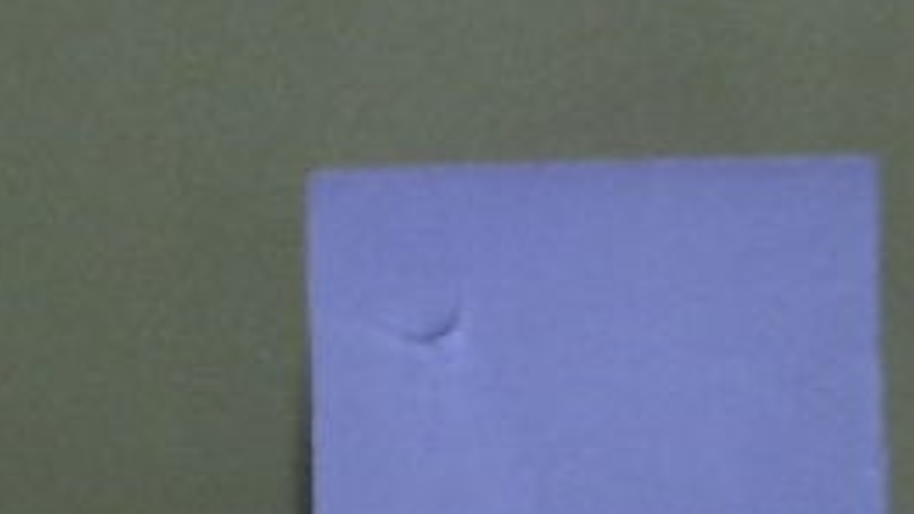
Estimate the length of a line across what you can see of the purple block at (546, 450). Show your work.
True span ≈ 6.0 cm
Opposite edges: (318, 457), (885, 441)
Span in the image = √((885 - 318)² + (457 - 441)²) = 567 px
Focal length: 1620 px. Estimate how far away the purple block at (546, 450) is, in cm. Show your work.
Distance from the camera = focal length × true span / span in the image = 1620 × 6.0 / 567 = 17.1 cm
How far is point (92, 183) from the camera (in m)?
0.226
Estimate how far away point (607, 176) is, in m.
0.169
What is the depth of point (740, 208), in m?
0.170
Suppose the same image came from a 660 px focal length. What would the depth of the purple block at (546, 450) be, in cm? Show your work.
Distance from the camera = focal length × true span / span in the image = 660 × 6.0 / 567 = 7.0 cm
